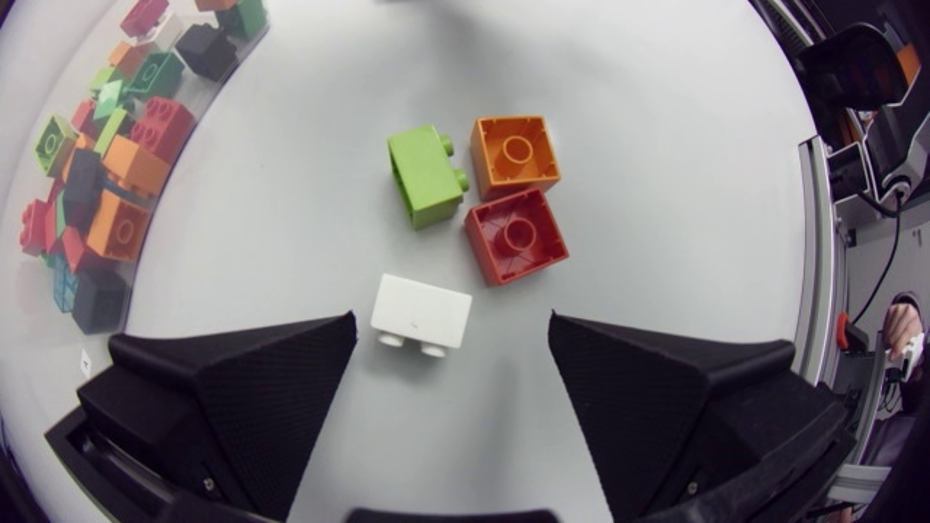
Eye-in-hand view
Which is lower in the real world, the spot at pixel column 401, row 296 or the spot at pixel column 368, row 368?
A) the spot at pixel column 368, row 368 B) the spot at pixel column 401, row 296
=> A
